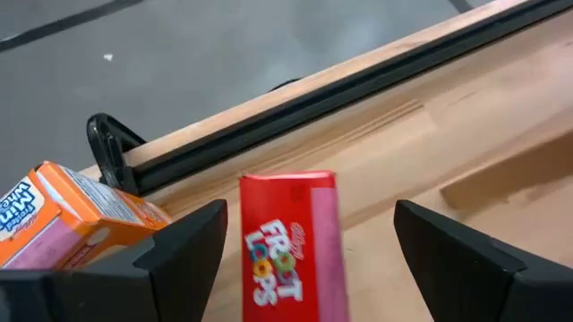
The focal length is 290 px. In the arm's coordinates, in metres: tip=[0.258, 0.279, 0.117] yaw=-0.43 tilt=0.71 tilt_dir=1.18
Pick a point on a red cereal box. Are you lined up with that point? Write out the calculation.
Red cereal box: pixel (291, 246)
Spot straight below the gripper: (315, 214)
Offset right in the image ≈ -0.009 m
Offset up in the image ≈ -0.012 m
Image right, in the arm's axes = (cos(yaw), sin(yaw)) = (cos(-0.43), sin(-0.43)) = (0.909, -0.417)
Image up, in the arm's axes = (-sin(yaw), cos(yaw)) = (0.417, 0.909)
Move = offset right × image right + offset up × image up = -0.009 × (0.909, -0.417) + (-0.012) × (0.417, 0.909) = (-0.013, -0.007) m
New position = tip + move = (0.258, 0.279) + (-0.013, -0.007) = (0.245, 0.272) m
Length of the move = √((-0.013)² + (-0.007)²) = 0.015 m
Lined up (within 0.02 m)? 0.015 < 0.02, so yes
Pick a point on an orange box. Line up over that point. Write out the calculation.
Orange box: pixel (67, 219)
Spot straight below the gripper: (315, 214)
Offset right in the image ≈ -0.097 m
Offset up in the image ≈ -0.002 m
Image right, in the arm's axes = (cos(yaw), sin(yaw)) = (cos(-0.43), sin(-0.43)) = (0.909, -0.417)
Image up, in the arm's axes = (-sin(yaw), cos(yaw)) = (0.417, 0.909)
Move = offset right × image right + offset up × image up = -0.097 × (0.909, -0.417) + (-0.002) × (0.417, 0.909) = (-0.089, 0.039) m
New position = tip + move = (0.258, 0.279) + (-0.089, 0.039) = (0.169, 0.318) m
Length of the move = √((-0.089)² + 0.039²) = 0.097 m
Lined up already (within 0.02 m)? 0.097 ≥ 0.02, so no
